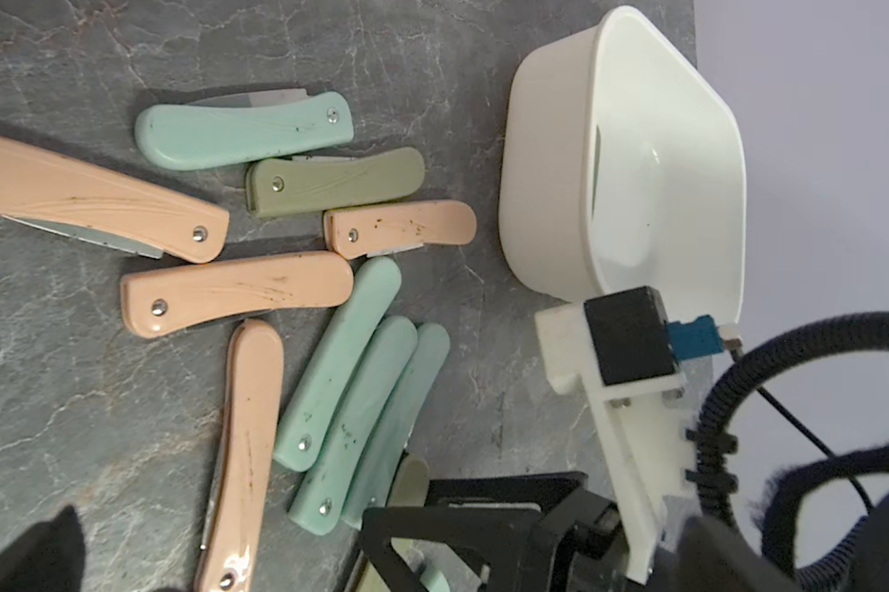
Would the white storage box @ x=624, y=173 remain out ahead of the end effector after it moves 92 cm forward?
A) No
B) Yes
Answer: A)
Is the white storage box @ x=624, y=173 right of the gripper or left of it?
A) left
B) right
Answer: B)
